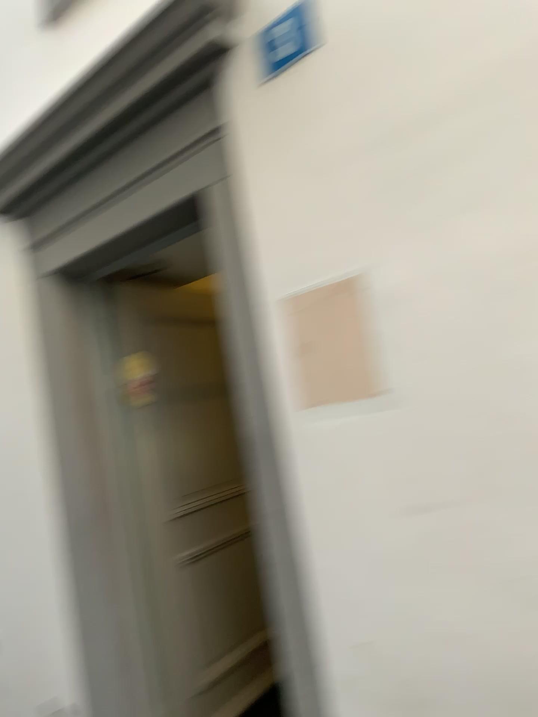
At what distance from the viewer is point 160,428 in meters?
3.11

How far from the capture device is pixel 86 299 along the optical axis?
2.89 metres

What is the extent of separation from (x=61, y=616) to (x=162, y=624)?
488 mm

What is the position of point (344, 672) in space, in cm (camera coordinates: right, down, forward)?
(21, 89, 166)

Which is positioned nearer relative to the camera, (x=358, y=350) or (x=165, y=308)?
(x=358, y=350)

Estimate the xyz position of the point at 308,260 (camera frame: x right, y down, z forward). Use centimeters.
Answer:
(12, -26, 170)

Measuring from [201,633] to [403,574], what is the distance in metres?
1.90

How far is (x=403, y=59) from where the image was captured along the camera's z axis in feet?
4.84

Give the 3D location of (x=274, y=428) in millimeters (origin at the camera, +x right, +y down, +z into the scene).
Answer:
(21, 236, 1812)

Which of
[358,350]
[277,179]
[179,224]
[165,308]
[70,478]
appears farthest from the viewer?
[165,308]

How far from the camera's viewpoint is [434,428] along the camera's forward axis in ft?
4.79

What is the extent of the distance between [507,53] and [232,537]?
9.37 ft

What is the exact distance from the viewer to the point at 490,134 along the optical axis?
134cm

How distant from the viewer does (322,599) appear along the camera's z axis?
5.60 feet

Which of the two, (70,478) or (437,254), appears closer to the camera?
(437,254)

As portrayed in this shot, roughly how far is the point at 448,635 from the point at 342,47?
1.53 meters

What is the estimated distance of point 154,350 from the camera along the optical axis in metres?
3.19

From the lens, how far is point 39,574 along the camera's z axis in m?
2.71

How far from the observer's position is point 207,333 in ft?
11.9

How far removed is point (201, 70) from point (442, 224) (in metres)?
1.00

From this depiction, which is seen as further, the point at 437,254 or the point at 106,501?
the point at 106,501

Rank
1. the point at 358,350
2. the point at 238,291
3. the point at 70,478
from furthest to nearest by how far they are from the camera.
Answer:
the point at 70,478 > the point at 238,291 > the point at 358,350

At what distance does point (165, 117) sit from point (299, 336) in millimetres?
961
